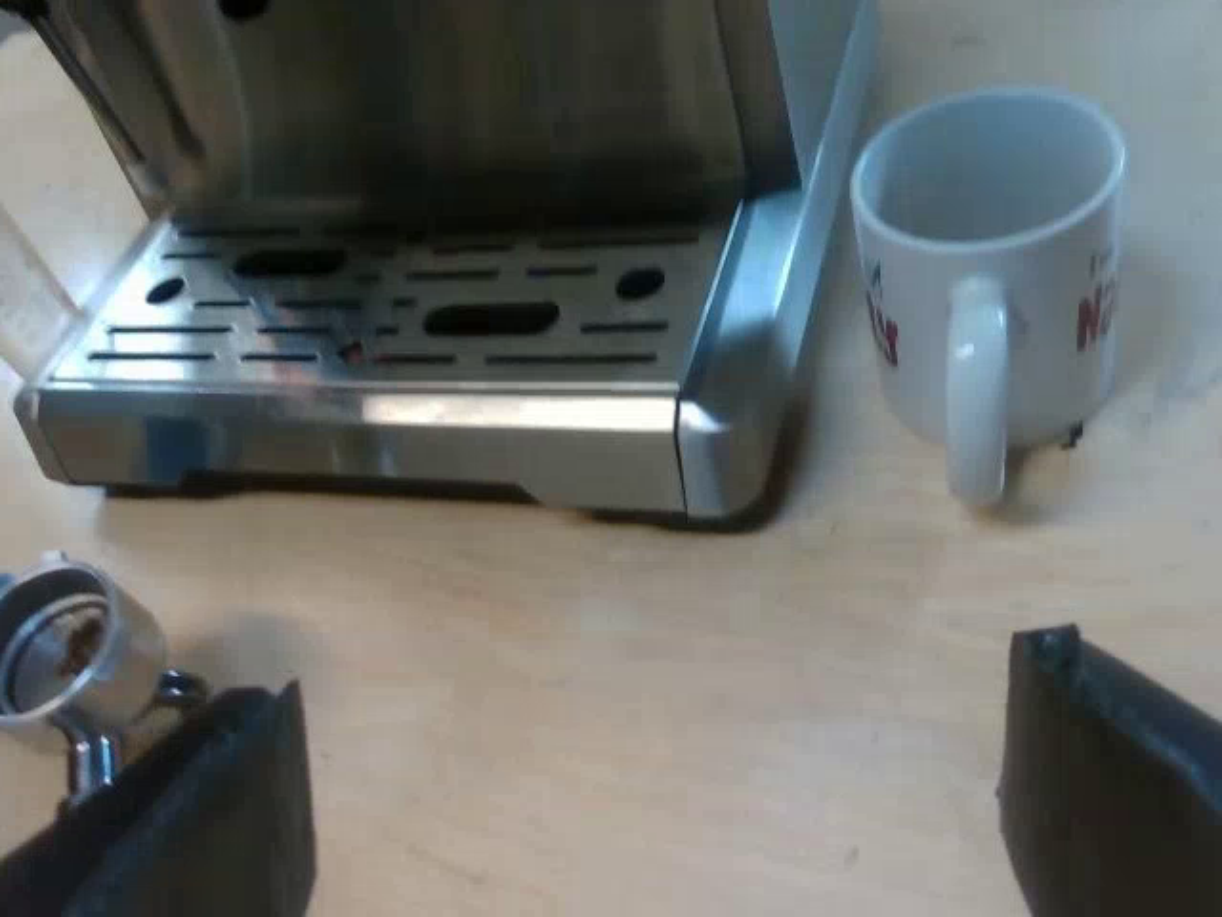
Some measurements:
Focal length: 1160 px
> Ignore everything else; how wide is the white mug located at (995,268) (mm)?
78
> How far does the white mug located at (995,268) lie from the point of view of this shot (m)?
0.344
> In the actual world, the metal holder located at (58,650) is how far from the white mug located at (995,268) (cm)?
32.8
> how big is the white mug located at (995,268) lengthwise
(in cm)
13.9
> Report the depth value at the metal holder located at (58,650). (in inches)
15.6
